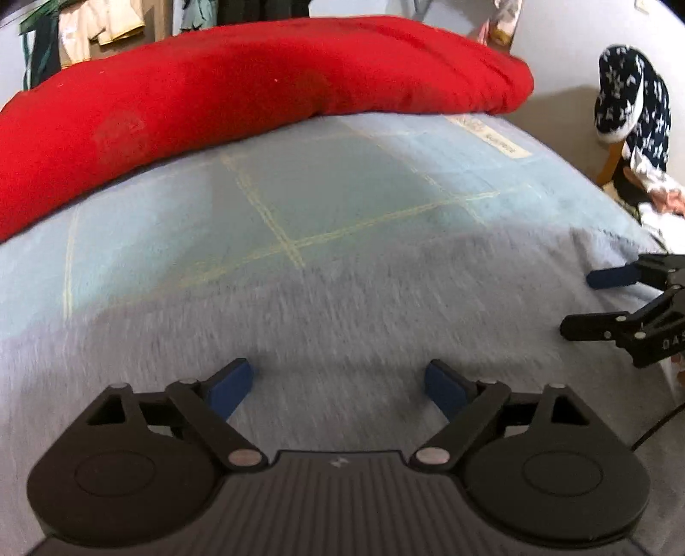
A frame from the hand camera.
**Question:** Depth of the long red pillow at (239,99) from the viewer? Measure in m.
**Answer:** 0.266

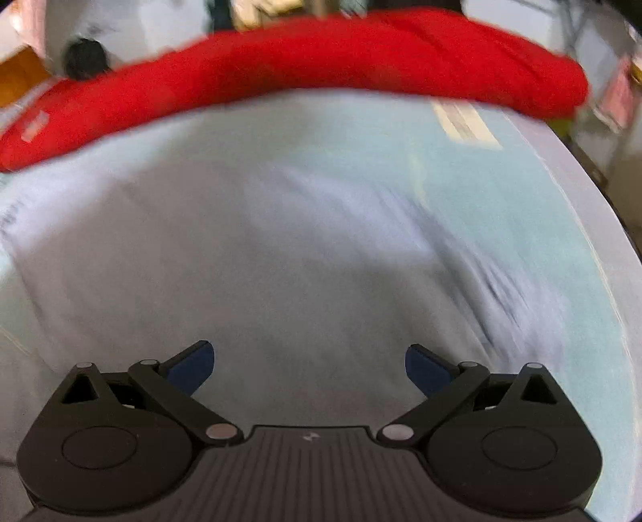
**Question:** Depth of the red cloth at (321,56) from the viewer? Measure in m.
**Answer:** 0.363

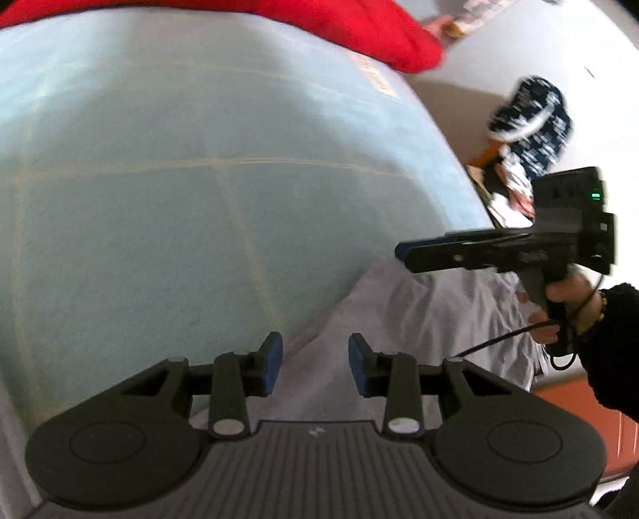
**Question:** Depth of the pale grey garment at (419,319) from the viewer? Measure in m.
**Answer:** 0.266

